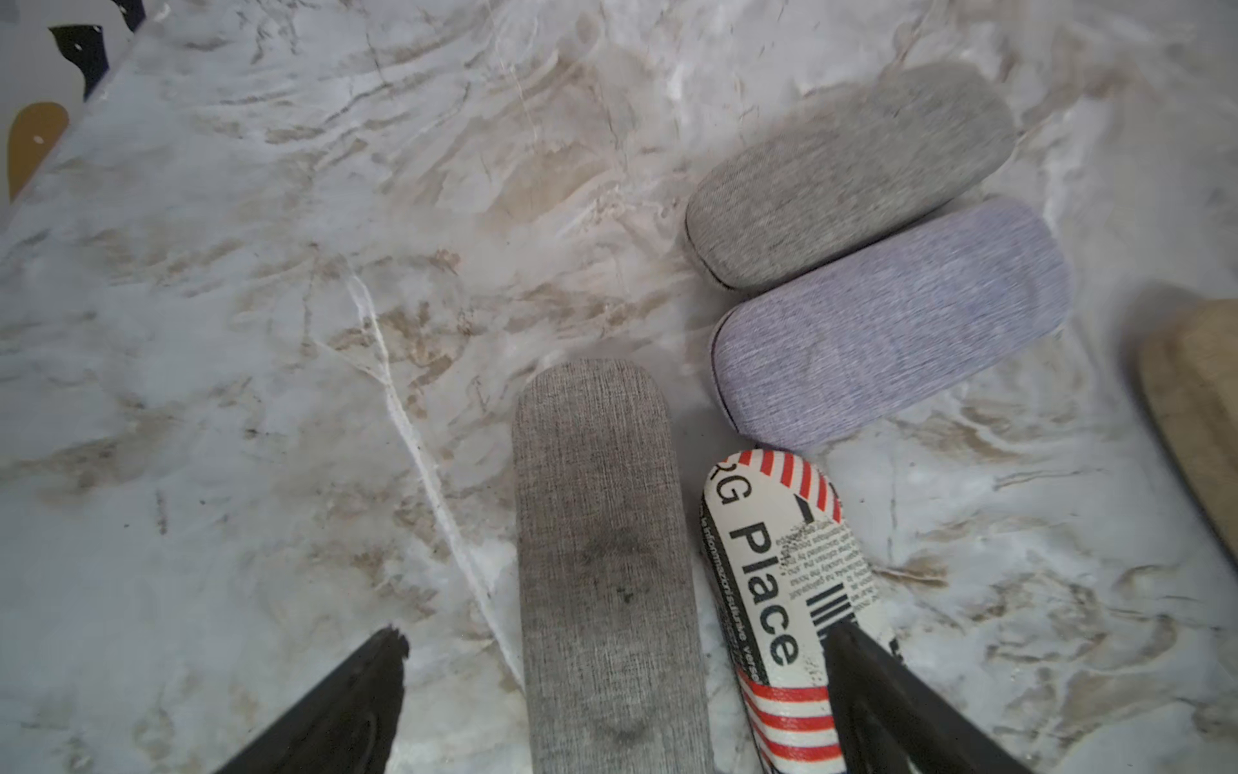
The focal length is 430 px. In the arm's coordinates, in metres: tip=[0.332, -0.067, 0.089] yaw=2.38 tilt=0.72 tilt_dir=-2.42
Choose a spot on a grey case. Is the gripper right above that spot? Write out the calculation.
Grey case: pixel (603, 535)
Spot straight below the gripper: (600, 605)
Gap right in the image ≈ 0.001 m
Gap up in the image ≈ 0.020 m
Image right, in the arm's axes = (cos(yaw), sin(yaw)) = (cos(2.38), sin(2.38)) = (-0.724, 0.690)
Image up, in the arm's axes = (-sin(yaw), cos(yaw)) = (-0.690, -0.724)
Move = gap right · image right + gap up · image up = 0.001 · (-0.724, 0.690) + 0.020 · (-0.690, -0.724) = (-0.015, -0.014) m
Goal = tip + move = (0.332, -0.067) + (-0.015, -0.014) = (0.317, -0.081) m
Distance to move = √((-0.015)² + (-0.014)²) = 0.021 m
Lined up (within 0.02 m)? 0.021 ≥ 0.02, so no
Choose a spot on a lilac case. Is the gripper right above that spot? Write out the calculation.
Lilac case: pixel (891, 322)
Spot straight below the gripper: (600, 605)
Gap right in the image ≈ 0.114 m
Gap up in the image ≈ 0.095 m
Image right, in the arm's axes = (cos(yaw), sin(yaw)) = (cos(2.38), sin(2.38)) = (-0.724, 0.690)
Image up, in the arm's axes = (-sin(yaw), cos(yaw)) = (-0.690, -0.724)
Move = gap right · image right + gap up · image up = 0.114 · (-0.724, 0.690) + 0.095 · (-0.690, -0.724) = (-0.148, 0.010) m
Goal = tip + move = (0.332, -0.067) + (-0.148, 0.010) = (0.184, -0.057) m
Distance to move = √((-0.148)² + 0.010²) = 0.148 m
Lined up (within 0.02 m)? 0.148 ≥ 0.02, so no
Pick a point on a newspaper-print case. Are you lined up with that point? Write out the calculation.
Newspaper-print case: pixel (777, 590)
Spot straight below the gripper: (600, 605)
Gap right in the image ≈ 0.058 m
Gap up in the image ≈ 0.004 m
Image right, in the arm's axes = (cos(yaw), sin(yaw)) = (cos(2.38), sin(2.38)) = (-0.724, 0.690)
Image up, in the arm's axes = (-sin(yaw), cos(yaw)) = (-0.690, -0.724)
Move = gap right · image right + gap up · image up = 0.058 · (-0.724, 0.690) + 0.004 · (-0.690, -0.724) = (-0.045, 0.037) m
Goal = tip + move = (0.332, -0.067) + (-0.045, 0.037) = (0.287, -0.030) m
Distance to move = √((-0.045)² + 0.037²) = 0.058 m
Lined up (within 0.02 m)? 0.058 ≥ 0.02, so no
